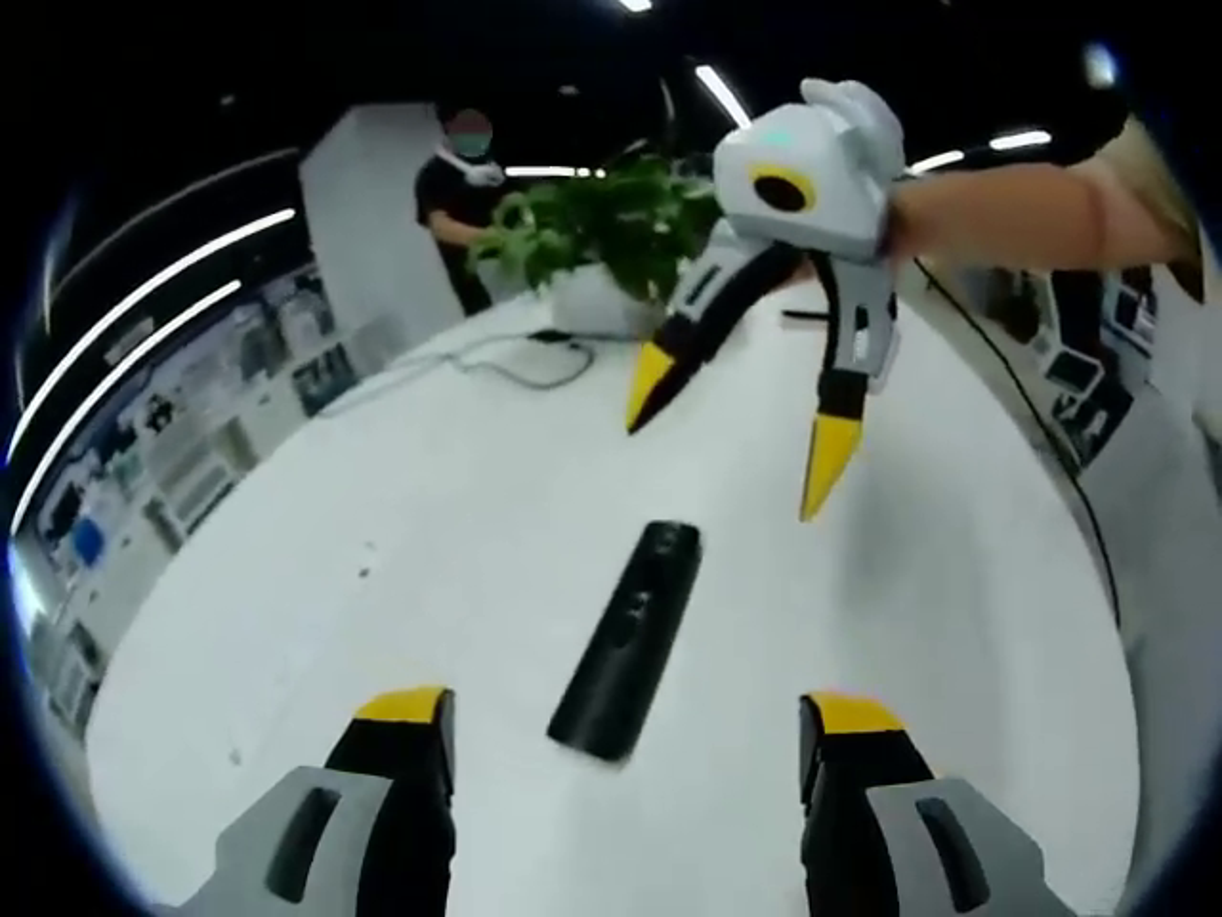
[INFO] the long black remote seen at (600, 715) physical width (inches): 1.6
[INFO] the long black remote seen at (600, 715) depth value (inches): 6.6
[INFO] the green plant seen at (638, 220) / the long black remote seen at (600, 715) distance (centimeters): 54.2
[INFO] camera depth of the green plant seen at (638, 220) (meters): 0.448
